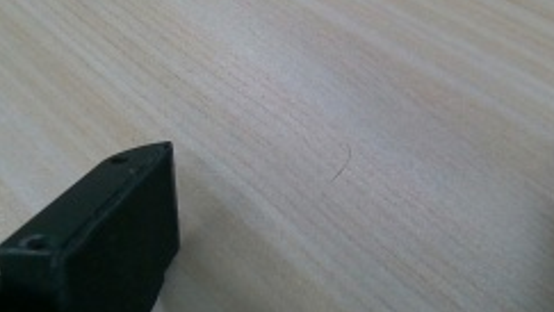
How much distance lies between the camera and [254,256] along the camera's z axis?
0.341ft

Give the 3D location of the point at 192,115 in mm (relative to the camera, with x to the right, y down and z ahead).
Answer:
(-19, -10, 120)

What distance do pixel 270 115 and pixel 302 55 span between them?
0.019 meters

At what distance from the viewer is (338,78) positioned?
12.0cm

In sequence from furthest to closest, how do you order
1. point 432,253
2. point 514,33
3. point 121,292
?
point 514,33 > point 432,253 > point 121,292

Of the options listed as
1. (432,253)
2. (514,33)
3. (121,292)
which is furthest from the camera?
(514,33)

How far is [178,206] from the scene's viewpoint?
111mm

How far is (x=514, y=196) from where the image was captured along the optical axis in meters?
0.103

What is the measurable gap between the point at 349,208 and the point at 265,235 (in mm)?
19

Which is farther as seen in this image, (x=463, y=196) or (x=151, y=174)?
(x=463, y=196)

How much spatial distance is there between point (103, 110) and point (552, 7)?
0.118 meters

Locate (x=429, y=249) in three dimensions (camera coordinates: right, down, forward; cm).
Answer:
(3.2, 1.9, 10.1)

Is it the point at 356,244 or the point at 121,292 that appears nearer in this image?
the point at 121,292

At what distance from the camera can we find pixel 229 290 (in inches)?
4.00

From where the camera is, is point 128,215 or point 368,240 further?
point 368,240

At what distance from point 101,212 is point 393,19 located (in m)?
0.092

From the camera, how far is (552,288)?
95 mm

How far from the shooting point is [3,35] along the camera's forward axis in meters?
0.136

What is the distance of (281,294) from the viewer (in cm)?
10.0

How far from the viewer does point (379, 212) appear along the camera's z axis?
105 mm

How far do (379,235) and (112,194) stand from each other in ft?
0.186

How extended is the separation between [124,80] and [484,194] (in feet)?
0.293

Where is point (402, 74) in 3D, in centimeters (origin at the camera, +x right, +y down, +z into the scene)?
(3.1, -2.0, 11.9)
